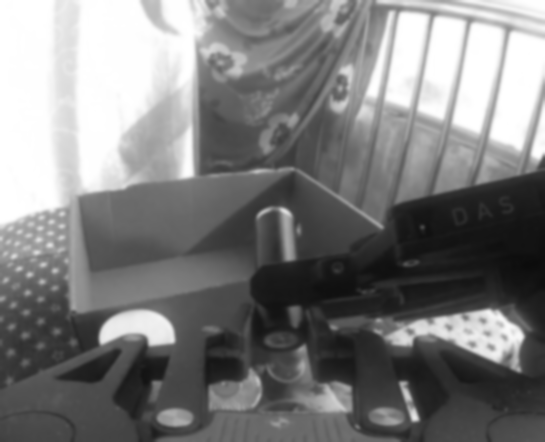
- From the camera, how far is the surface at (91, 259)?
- 43.8 centimetres
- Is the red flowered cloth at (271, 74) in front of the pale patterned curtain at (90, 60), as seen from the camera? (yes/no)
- No
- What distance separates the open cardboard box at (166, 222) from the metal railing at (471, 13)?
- 109.7 centimetres
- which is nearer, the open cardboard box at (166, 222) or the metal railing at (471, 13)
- The open cardboard box
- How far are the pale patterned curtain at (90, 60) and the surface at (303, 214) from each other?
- 83.9 centimetres
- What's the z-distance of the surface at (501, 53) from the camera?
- 86.7 centimetres
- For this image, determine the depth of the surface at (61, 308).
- 35.3 centimetres
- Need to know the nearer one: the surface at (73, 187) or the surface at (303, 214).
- The surface at (303, 214)
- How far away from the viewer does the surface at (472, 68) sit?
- 97.8 centimetres
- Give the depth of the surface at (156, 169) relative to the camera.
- 127.7 centimetres
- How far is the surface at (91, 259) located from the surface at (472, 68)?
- 118.4 centimetres
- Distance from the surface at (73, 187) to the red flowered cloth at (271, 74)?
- 92.6 centimetres
